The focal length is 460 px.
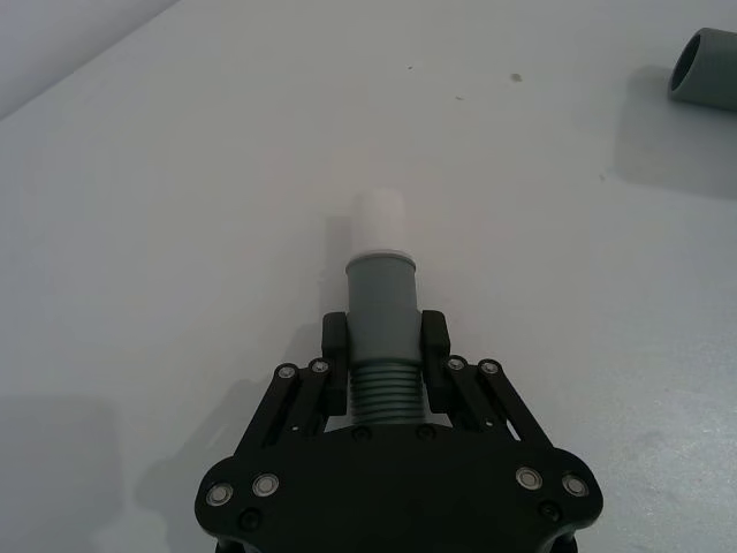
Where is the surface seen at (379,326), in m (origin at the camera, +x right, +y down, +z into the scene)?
(0.004, 0.016, 0.155)

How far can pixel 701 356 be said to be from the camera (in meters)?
0.172

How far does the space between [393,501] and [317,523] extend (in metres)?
0.017

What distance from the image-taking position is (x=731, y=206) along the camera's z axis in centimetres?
20.1

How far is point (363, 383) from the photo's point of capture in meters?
0.150

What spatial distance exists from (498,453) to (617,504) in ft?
0.230

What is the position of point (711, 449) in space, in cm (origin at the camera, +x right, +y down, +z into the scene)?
(12.1, 6.1, 15.9)

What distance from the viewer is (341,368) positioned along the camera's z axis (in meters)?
0.149

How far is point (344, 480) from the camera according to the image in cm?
10.4

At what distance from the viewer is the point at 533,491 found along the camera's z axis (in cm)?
10.2

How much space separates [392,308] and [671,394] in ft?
0.358

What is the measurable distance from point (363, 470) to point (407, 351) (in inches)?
2.05

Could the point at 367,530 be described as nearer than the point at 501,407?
Yes

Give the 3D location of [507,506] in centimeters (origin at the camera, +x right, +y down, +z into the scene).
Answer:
(3.1, 5.0, 9.9)

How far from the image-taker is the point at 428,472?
10.7cm

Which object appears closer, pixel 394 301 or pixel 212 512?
pixel 212 512

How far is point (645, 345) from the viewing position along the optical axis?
0.172m

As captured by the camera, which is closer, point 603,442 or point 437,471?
point 437,471

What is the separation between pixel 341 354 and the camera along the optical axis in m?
0.152

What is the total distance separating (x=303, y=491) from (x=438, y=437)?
37 mm
